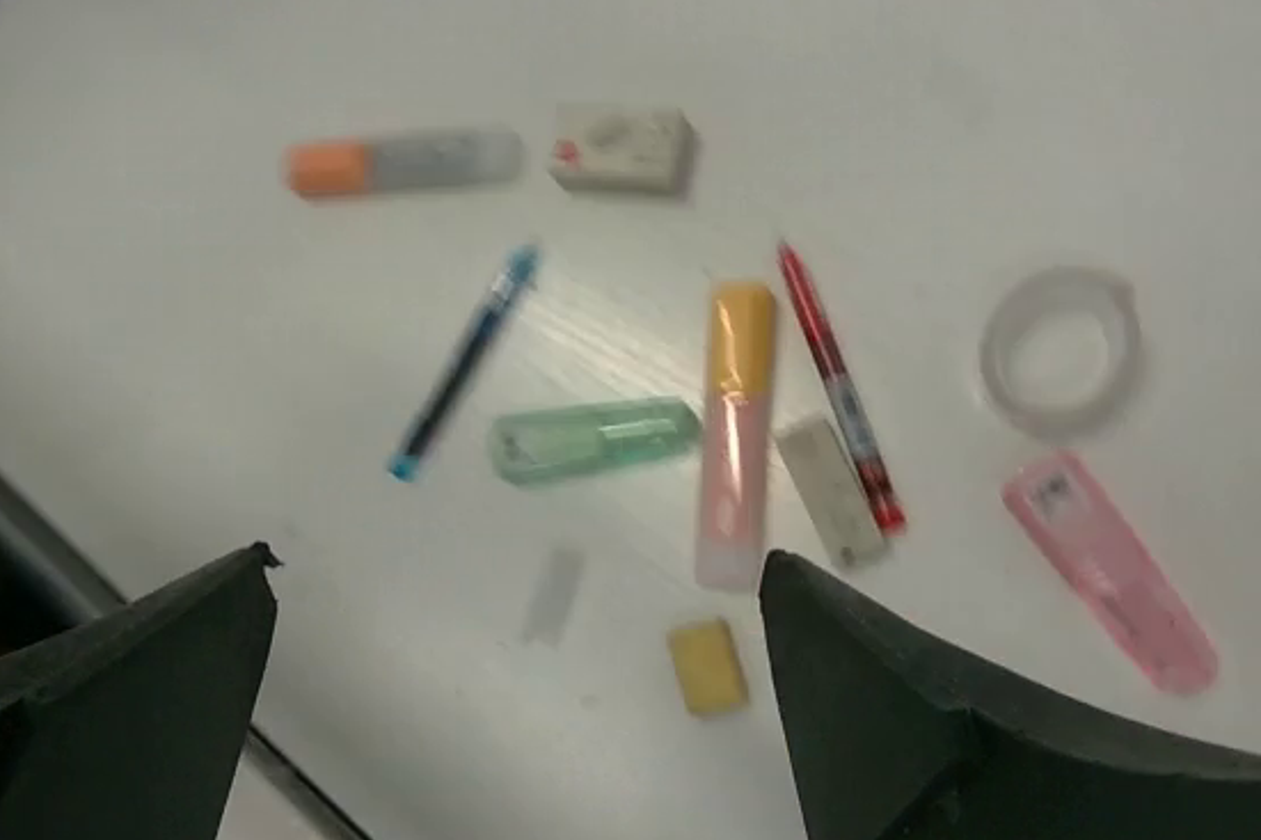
How far away from the viewer does the pink marker @ (1056, 497) sit? -> Approximately 29.9 cm.
What depth would a depth sensor at the camera report for the labelled white eraser @ (607, 145)? -> Approximately 37.2 cm.
What's the depth to the yellow eraser @ (703, 653)? -> Approximately 33.7 cm.
I need the actual distance from the yellow eraser @ (703, 653) to the pink marker @ (1056, 497), not the on-screen one. -> Approximately 13.3 cm.
